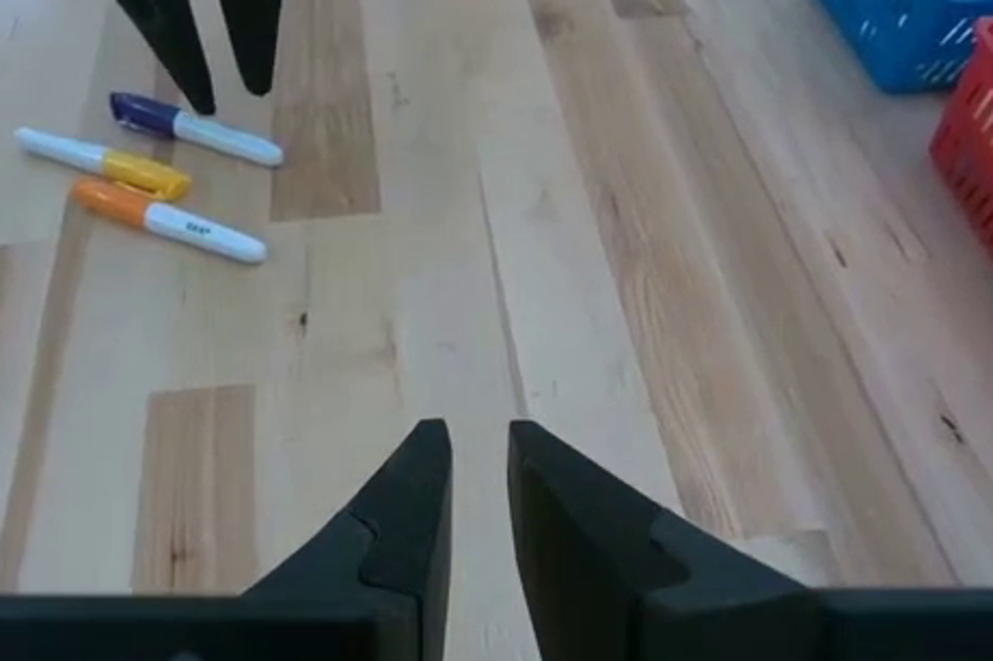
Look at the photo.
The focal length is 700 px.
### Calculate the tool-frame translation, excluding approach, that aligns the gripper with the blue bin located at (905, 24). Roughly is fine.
Right: 20 cm; up: 7 cm

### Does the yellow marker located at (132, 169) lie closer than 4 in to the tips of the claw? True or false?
False

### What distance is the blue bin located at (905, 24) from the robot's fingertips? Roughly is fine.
32 cm

